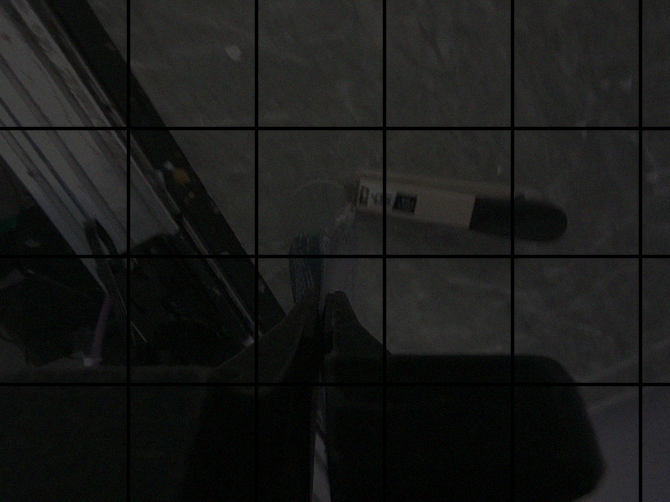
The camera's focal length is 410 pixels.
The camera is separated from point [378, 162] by 32.0 centimetres.
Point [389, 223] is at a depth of 33.6 centimetres.
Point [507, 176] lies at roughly 32.3 centimetres from the camera.
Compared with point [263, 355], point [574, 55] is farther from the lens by 21.0 centimetres.
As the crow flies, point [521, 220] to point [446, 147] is 8.2 centimetres.
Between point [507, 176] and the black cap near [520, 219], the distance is 6.1 centimetres.
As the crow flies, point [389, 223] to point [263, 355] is 26.1 centimetres.
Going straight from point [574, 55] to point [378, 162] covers 15.9 centimetres.
